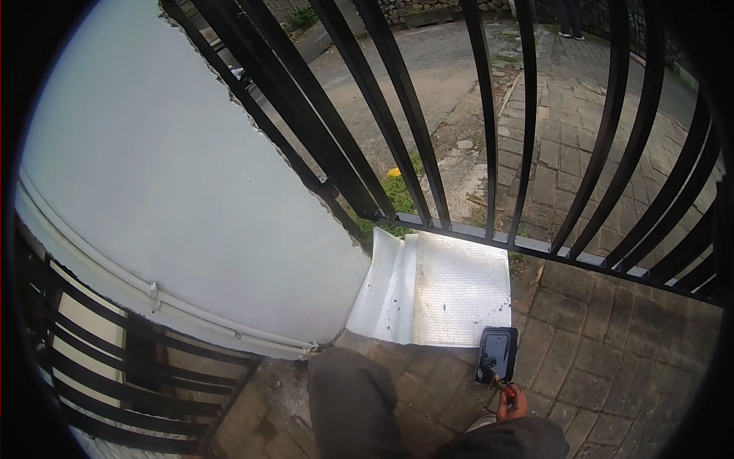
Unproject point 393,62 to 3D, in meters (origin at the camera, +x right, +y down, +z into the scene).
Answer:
(0.032, -0.263, 0.288)

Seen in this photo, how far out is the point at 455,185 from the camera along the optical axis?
3.078 feet

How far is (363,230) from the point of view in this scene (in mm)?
961

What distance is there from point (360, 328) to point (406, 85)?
0.70 m

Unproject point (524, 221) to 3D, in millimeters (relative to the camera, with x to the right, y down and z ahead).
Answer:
(548, -47, 720)

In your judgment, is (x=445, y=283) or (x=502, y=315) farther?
(x=445, y=283)

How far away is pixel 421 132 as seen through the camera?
0.41 meters

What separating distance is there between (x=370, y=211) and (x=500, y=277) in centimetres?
49.4

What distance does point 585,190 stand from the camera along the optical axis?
28.5 cm

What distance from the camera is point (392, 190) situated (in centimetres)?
107.4

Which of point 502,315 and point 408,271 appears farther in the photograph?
point 408,271

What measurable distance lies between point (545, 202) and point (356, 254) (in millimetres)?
746

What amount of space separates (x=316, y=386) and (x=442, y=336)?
0.43 metres

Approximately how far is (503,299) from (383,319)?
40.9cm

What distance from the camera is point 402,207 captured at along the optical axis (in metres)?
0.97

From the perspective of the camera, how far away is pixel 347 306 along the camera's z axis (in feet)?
2.51

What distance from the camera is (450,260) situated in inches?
29.66

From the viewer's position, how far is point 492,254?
71.2 cm

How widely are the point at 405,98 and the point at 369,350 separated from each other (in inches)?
29.20

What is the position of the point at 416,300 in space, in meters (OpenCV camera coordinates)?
(0.136, 0.208, 0.715)
